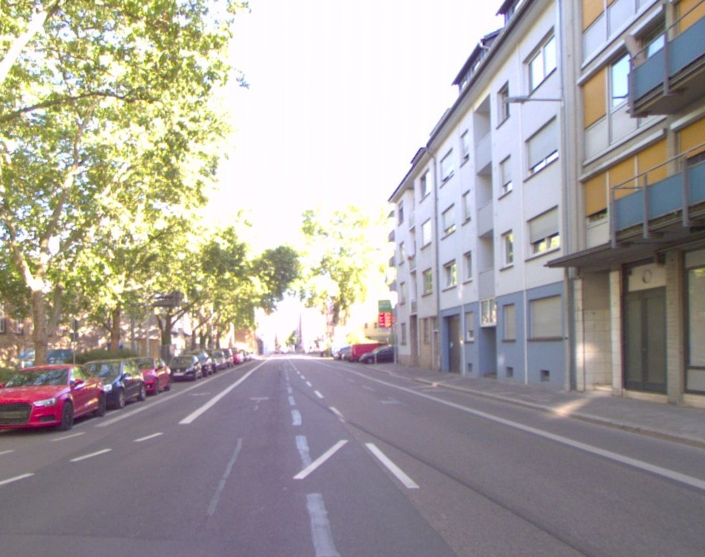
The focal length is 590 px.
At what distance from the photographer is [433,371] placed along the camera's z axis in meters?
33.8

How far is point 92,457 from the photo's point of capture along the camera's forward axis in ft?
29.3

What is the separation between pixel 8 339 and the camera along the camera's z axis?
48.2 meters

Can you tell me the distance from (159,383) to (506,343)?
44.3 ft

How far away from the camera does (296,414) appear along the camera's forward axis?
1441 cm

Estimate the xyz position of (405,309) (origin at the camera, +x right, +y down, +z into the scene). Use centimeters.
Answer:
(333, 237, 4271)

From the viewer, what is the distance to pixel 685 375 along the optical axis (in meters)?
13.8

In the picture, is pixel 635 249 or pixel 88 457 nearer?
pixel 88 457

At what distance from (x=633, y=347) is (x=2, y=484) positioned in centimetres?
1443

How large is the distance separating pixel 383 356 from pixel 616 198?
137 feet

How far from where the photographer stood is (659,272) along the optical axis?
49.2 feet

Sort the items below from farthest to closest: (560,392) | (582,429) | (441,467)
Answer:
(560,392) > (582,429) > (441,467)

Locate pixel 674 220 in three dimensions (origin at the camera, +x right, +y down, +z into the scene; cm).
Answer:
(577, -95, 1207)

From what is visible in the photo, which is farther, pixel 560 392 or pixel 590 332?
pixel 560 392

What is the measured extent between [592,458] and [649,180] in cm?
619

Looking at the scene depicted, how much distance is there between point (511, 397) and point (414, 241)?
24.2 meters

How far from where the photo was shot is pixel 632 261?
1583 centimetres

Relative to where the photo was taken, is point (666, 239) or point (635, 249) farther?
point (635, 249)

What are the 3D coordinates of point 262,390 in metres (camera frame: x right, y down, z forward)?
(-3.75, 4.49, 23.03)

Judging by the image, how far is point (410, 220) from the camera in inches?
1640

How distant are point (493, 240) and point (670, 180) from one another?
12.9 meters

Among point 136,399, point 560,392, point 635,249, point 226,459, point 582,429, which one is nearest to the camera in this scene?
point 226,459

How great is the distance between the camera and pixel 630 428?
38.5 feet
